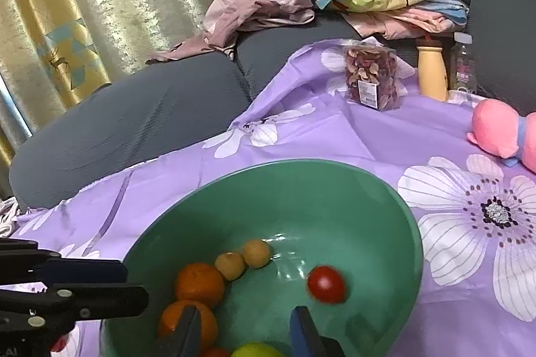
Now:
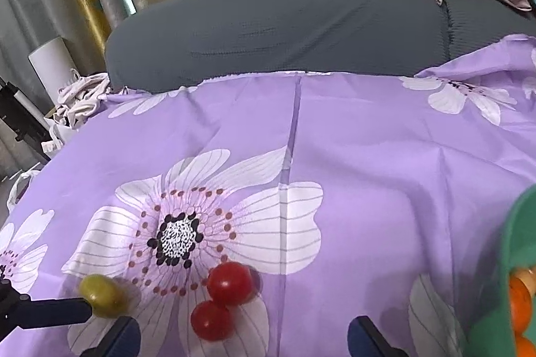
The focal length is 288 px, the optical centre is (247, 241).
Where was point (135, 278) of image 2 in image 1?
hidden
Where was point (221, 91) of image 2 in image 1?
[83, 198]
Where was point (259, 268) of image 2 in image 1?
hidden
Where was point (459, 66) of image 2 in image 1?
[256, 105]
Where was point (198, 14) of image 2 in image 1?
[63, 137]
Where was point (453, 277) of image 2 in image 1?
hidden
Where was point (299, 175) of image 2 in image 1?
[94, 248]
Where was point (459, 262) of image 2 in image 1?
hidden
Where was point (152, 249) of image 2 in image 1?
hidden
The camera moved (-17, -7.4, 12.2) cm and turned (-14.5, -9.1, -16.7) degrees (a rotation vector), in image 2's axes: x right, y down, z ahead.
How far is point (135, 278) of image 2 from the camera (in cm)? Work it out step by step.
In image 1: hidden, so can't triangulate
Estimated depth ≈ 23.8 cm
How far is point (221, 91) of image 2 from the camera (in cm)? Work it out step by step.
In image 1: (83, 198)
Lens distortion: too large to triangulate
Estimated depth ≈ 44.1 cm
